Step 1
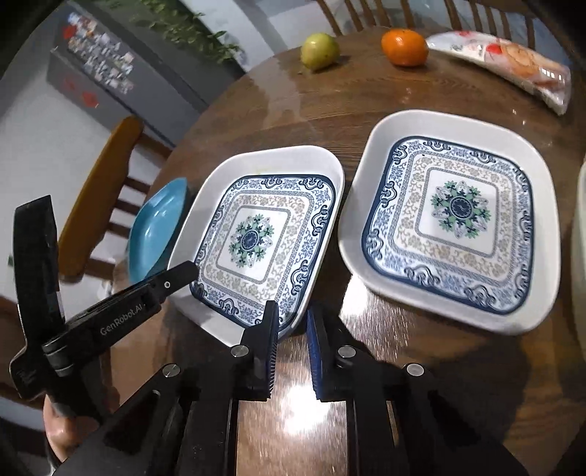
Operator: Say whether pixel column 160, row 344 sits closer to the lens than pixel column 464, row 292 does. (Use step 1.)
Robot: no
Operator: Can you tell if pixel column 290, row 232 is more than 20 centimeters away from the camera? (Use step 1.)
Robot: no
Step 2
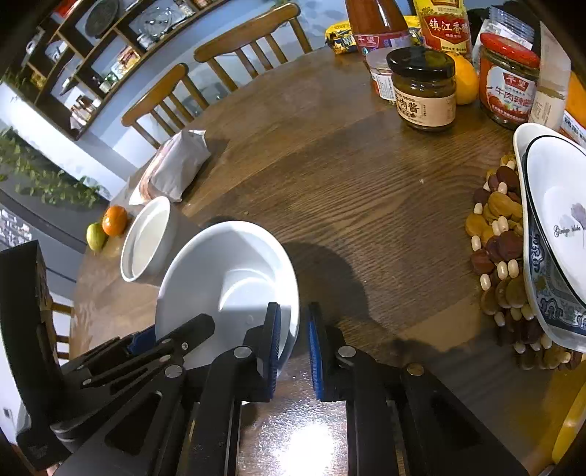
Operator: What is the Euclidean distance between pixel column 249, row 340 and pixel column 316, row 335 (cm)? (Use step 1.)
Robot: 2.8 centimeters
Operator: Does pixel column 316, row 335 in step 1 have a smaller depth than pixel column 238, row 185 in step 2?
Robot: yes
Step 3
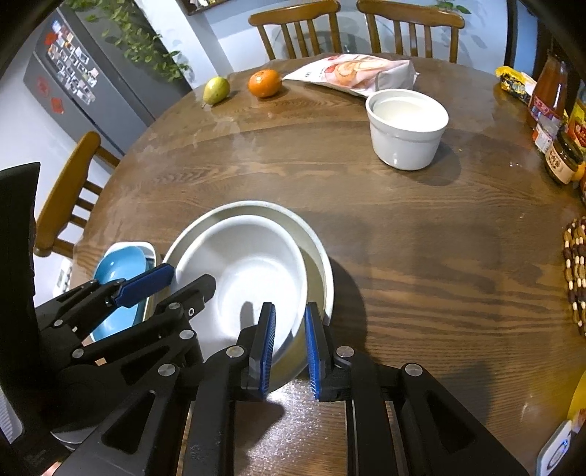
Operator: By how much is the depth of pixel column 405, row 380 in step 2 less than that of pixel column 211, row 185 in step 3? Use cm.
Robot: 21.7 centimeters
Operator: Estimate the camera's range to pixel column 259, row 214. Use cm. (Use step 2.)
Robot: 20.6 centimeters
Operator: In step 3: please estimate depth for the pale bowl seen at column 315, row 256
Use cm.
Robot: 14.5 centimeters
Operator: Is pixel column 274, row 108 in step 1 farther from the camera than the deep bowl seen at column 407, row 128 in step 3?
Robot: yes
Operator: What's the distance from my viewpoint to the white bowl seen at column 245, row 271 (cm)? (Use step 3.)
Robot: 17.8 centimeters
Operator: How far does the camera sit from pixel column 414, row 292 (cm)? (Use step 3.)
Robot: 16.4 centimeters
